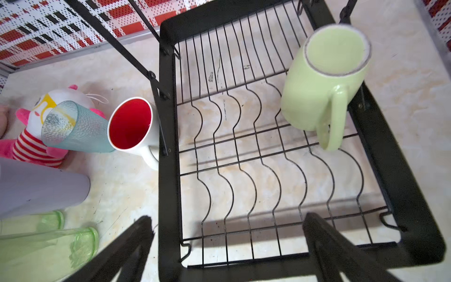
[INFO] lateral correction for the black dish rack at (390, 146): Right
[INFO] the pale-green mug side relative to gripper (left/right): Right
